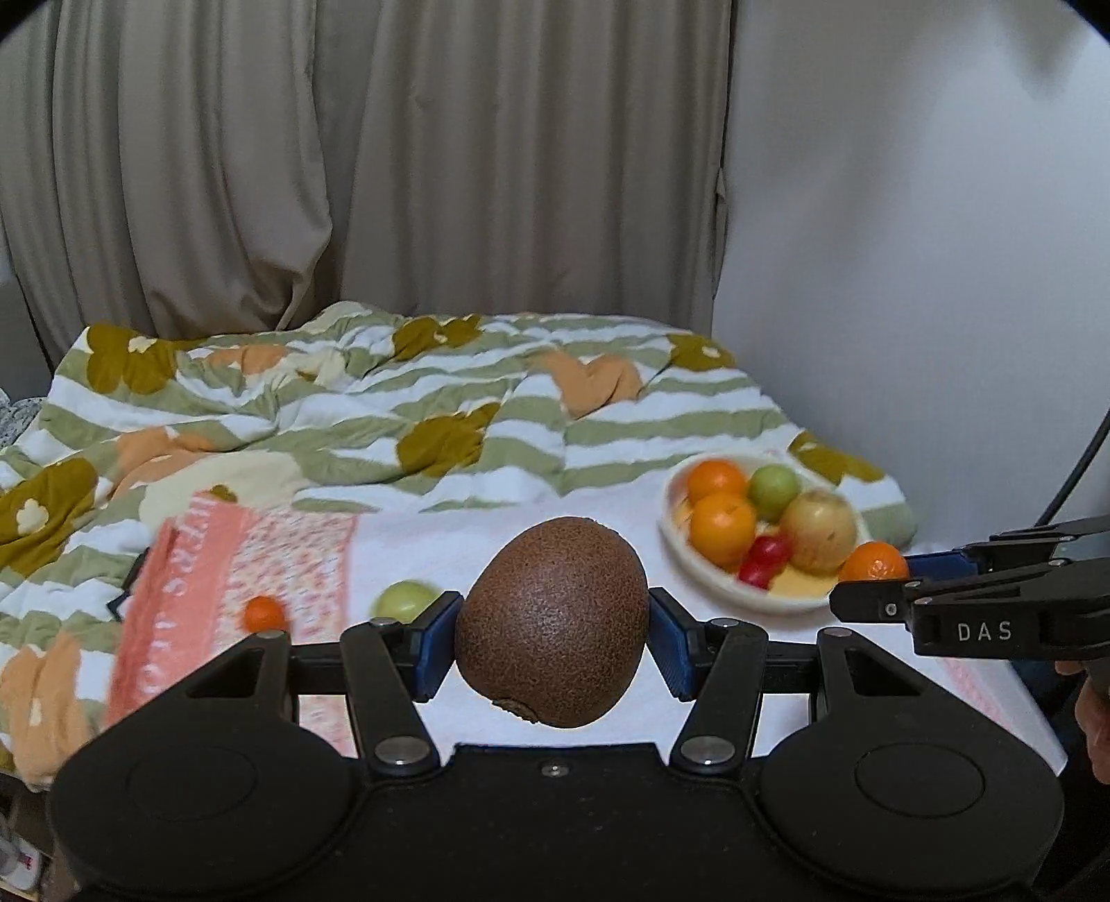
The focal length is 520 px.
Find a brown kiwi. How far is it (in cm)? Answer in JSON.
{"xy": [553, 622], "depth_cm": 12.6}
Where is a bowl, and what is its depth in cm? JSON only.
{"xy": [722, 583], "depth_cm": 36.5}
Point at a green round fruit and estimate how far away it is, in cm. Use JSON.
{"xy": [772, 486], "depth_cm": 44.3}
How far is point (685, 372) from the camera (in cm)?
112.5
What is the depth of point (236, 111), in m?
0.818
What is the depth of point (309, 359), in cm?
102.5
